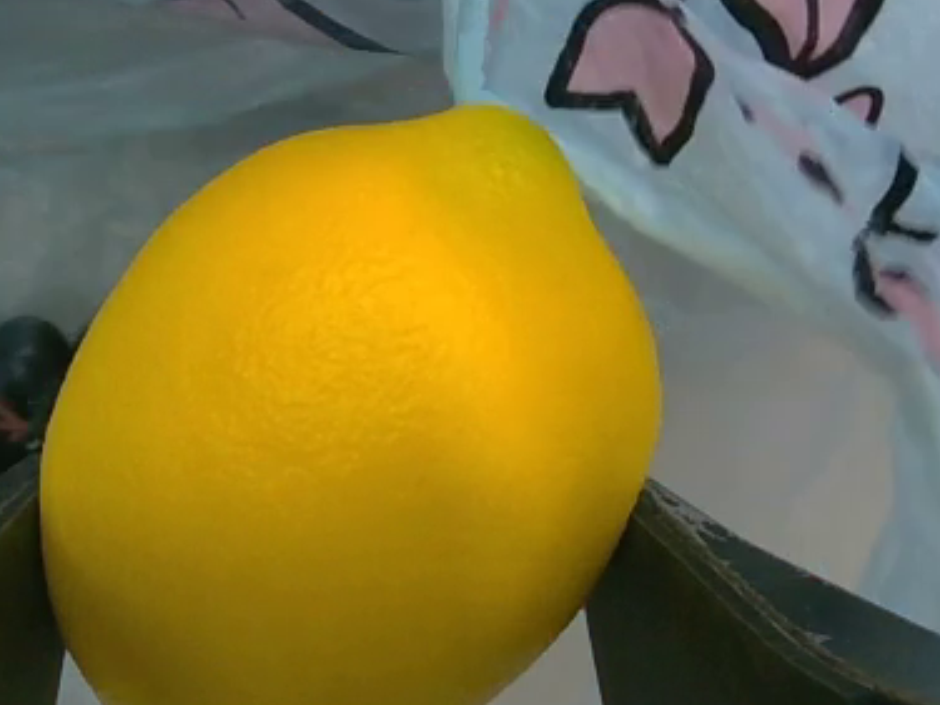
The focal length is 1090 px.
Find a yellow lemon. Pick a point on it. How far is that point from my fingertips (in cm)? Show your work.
Where the fingertips would meet: at (334, 489), depth ≈ 14.8 cm
Yellow lemon: at (354, 430), depth ≈ 10.6 cm
Forward = object depth - fingertip depth = 10.6 - 14.8 = -4.2 cm
Right of the fingertips ≈ 0.2 cm
Down from the fingertips ≈ -1.3 cm
Total distance = √(forward² + right² + down²) = √((-4.2)² + 0.2² + (-1.3)²) = 4.4 cm
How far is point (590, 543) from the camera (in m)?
0.114
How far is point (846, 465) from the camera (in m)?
0.289
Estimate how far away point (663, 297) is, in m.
0.278
